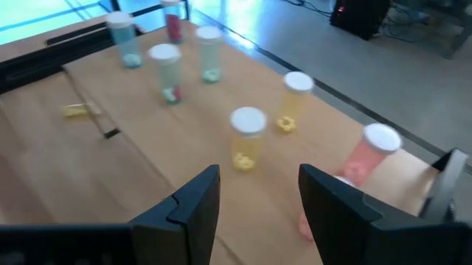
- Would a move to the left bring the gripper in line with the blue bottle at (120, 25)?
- Yes
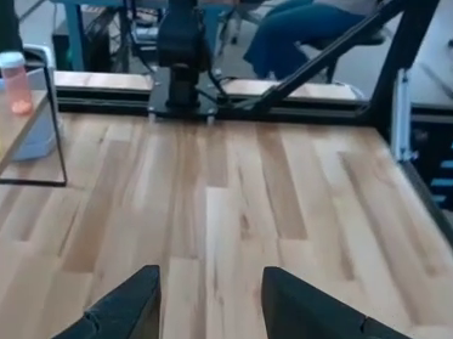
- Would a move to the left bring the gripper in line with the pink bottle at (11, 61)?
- Yes
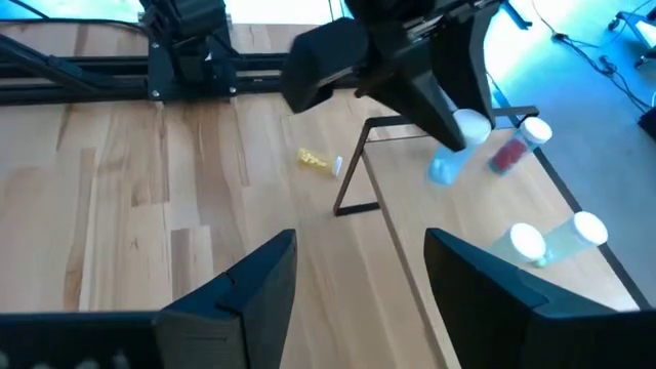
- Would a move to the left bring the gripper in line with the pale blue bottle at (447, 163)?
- No
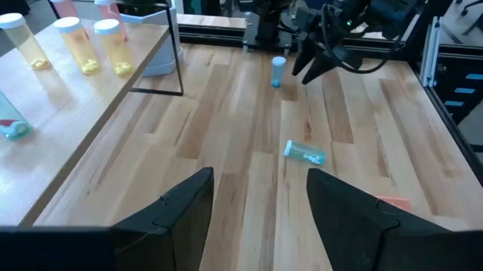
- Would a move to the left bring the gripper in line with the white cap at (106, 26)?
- Yes
